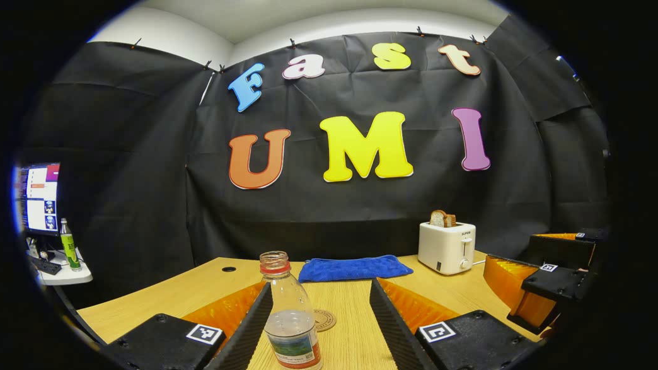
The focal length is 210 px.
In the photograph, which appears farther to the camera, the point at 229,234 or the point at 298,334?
the point at 229,234

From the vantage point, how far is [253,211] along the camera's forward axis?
74.4cm

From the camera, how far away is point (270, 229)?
72.4 cm

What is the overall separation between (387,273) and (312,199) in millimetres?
384

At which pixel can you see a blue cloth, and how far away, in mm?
[354, 268], 552 mm

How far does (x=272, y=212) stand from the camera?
729 millimetres

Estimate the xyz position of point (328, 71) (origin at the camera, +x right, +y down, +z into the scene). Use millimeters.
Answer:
(0, -618, 823)

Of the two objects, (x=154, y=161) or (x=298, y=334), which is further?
(x=154, y=161)

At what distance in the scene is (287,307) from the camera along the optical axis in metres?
0.145

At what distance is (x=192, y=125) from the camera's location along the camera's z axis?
2.825ft

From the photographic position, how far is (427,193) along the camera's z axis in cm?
67.0

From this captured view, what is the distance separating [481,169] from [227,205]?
3.510 ft

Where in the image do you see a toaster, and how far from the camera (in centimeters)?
[447, 247], 43.5 centimeters

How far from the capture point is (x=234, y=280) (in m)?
0.491

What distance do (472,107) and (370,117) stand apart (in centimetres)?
50.6

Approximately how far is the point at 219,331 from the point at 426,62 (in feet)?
3.898

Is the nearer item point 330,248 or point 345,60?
point 330,248

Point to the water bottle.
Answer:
(291,323)

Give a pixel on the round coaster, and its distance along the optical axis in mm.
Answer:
(324, 319), 299 mm

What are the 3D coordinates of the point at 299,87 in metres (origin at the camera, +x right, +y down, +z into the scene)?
(-0.133, -0.513, 0.828)

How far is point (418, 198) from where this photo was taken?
2.200ft
